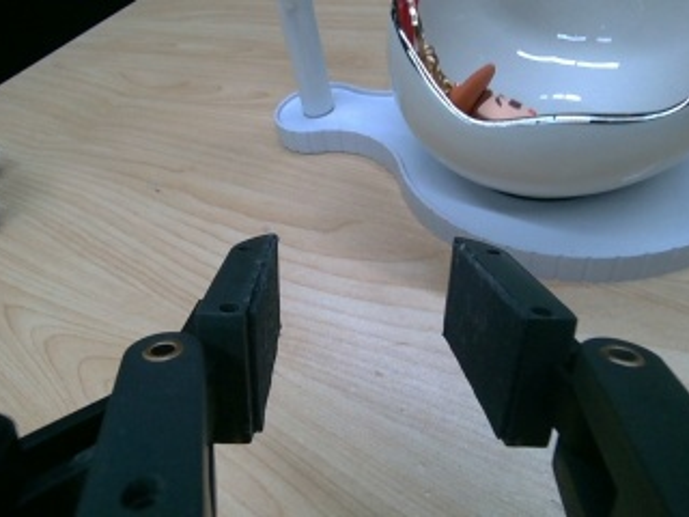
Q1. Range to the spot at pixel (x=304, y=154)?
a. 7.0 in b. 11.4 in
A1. b

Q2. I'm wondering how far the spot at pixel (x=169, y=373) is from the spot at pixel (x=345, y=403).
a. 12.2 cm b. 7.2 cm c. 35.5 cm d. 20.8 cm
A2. a

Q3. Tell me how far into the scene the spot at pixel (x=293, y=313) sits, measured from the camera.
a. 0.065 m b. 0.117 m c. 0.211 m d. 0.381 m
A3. c

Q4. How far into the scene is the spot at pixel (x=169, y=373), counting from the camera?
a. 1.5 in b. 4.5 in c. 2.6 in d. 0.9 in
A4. c

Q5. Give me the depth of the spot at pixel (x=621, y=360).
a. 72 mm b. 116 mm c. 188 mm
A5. a

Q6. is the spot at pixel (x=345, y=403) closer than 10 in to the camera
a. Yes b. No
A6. a

